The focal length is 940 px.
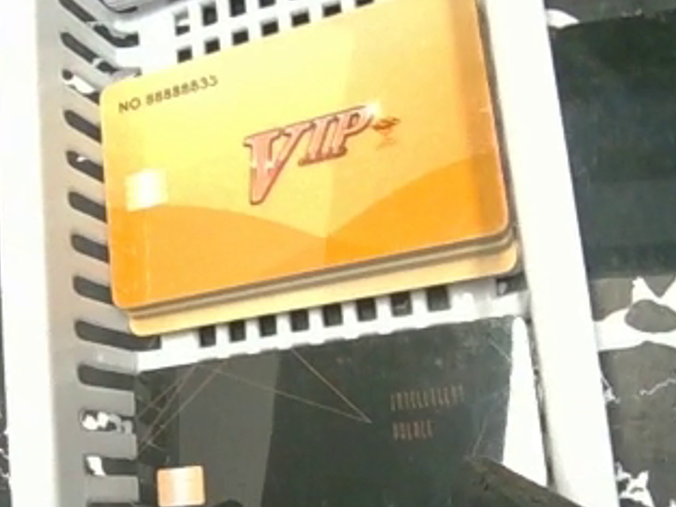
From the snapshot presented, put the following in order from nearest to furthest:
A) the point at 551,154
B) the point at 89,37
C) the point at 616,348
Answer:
the point at 551,154
the point at 616,348
the point at 89,37

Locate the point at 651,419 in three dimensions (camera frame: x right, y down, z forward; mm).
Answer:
(59, 32, 187)

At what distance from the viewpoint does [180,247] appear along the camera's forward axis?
205 mm

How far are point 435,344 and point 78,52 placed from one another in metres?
0.112

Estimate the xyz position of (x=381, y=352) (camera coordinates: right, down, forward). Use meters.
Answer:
(0.008, 0.021, 0.196)

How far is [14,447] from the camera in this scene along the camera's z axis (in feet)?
0.585

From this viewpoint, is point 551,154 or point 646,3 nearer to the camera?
point 551,154

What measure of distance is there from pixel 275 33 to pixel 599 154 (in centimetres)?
7.7

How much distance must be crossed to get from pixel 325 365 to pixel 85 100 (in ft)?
0.278

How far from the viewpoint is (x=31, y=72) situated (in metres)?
0.201

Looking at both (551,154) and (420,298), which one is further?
(420,298)

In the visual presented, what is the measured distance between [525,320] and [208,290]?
2.57 inches

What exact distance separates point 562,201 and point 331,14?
0.081 meters

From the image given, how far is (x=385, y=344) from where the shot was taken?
0.642ft

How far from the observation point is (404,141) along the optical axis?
7.70 inches

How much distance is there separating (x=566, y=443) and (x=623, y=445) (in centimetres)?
4.0

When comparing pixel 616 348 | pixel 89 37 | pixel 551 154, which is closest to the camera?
pixel 551 154

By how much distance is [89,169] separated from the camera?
21.6 cm

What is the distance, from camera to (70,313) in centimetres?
19.4

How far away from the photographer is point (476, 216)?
0.189 m

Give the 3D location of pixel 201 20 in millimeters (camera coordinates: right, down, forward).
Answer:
(-33, -55, 227)

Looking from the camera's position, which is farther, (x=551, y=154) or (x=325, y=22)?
(x=325, y=22)

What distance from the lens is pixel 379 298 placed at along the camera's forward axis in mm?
198
